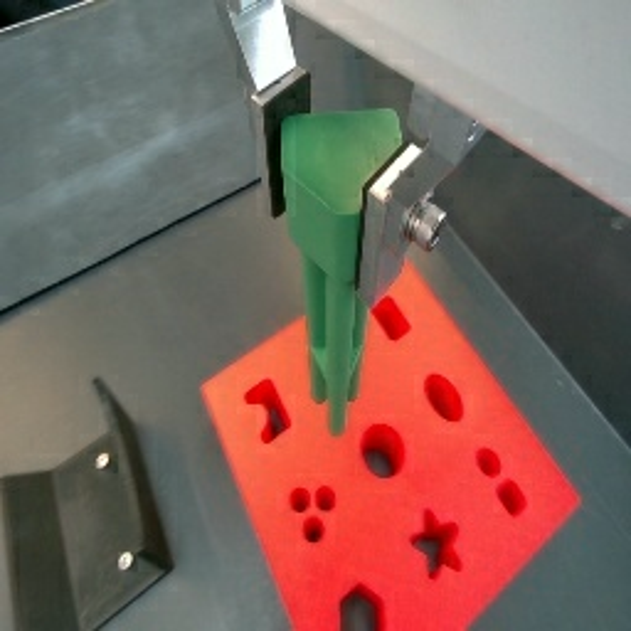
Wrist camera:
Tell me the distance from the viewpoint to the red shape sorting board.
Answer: about 30.5 centimeters
